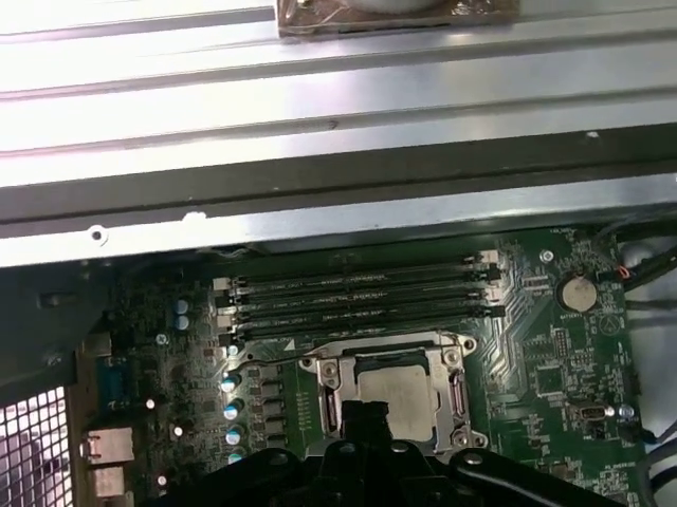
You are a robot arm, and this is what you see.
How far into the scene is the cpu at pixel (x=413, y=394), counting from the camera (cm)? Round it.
The depth is 23 cm.
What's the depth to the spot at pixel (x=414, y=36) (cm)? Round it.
Close to 28 cm.
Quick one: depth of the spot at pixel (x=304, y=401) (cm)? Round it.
Depth: 24 cm.
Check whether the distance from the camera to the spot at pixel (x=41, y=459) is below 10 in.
Yes
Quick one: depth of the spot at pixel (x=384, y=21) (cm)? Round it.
27 cm, roughly.
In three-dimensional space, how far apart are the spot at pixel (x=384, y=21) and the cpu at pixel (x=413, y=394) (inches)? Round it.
Roughly 9 in.
